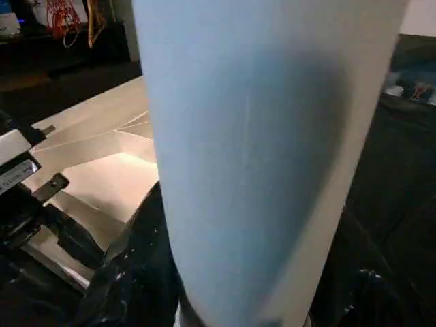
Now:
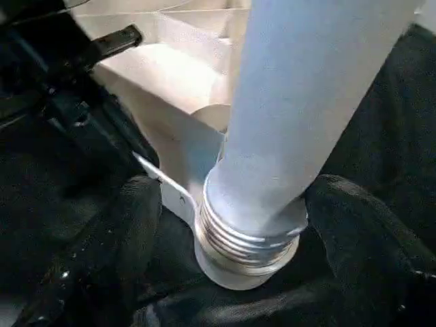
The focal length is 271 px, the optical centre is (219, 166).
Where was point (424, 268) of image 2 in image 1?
on the gripper
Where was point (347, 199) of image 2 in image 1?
on the gripper
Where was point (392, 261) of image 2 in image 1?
on the gripper
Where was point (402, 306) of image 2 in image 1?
on the gripper
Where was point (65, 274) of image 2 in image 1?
on the gripper
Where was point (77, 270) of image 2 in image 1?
on the gripper
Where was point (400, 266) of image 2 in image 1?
on the gripper
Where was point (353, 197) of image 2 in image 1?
on the gripper
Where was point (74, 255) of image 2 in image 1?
on the gripper
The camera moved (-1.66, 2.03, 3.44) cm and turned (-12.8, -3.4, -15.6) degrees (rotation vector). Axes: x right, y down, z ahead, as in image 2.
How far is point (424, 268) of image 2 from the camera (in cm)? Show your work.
In image 1: it moves with the camera, so can't triangulate
Depth by eye: about 5.7 cm
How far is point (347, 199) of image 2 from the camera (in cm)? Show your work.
In image 1: it moves with the camera, so can't triangulate
Depth by eye: about 8.0 cm
